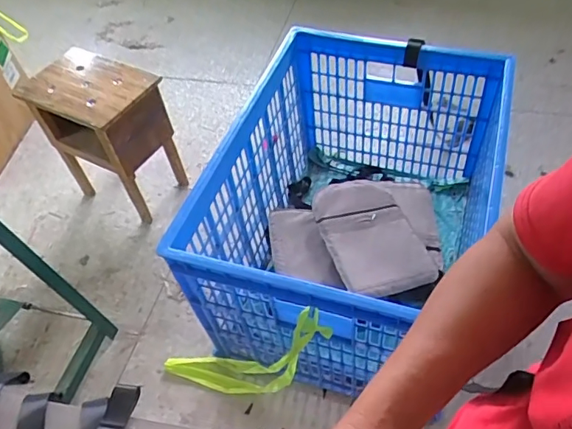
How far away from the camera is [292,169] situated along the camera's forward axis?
5.244 feet

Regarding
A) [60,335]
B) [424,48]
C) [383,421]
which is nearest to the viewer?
[383,421]

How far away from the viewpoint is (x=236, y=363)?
1346mm

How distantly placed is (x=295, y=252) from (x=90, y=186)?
839 millimetres

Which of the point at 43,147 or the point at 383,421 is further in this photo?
the point at 43,147

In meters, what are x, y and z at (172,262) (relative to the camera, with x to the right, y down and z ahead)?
(-0.225, 0.094, 1.028)

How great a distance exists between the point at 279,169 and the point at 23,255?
70.4 centimetres

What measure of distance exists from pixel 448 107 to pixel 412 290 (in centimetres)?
51.8

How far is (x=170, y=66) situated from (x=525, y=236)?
2.064 meters

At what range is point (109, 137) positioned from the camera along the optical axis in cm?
141.1

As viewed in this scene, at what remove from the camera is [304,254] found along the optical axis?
4.568 ft

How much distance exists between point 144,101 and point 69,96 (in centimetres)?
23.1

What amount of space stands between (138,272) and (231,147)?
61.5cm

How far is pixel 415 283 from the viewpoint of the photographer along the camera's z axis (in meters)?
1.336

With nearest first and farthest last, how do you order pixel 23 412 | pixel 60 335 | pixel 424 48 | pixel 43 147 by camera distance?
pixel 23 412
pixel 424 48
pixel 60 335
pixel 43 147

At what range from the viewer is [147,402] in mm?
1370

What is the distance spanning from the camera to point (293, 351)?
3.518 feet

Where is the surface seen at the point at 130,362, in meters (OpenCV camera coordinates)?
(-0.428, 0.410, 1.446)

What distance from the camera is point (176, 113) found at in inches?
79.45

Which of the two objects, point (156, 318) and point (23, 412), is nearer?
point (23, 412)

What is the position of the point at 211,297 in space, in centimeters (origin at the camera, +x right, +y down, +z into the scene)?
(-16.1, 17.9, 111.4)

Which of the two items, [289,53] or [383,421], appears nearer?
[383,421]

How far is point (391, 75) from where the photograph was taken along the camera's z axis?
136.2 centimetres
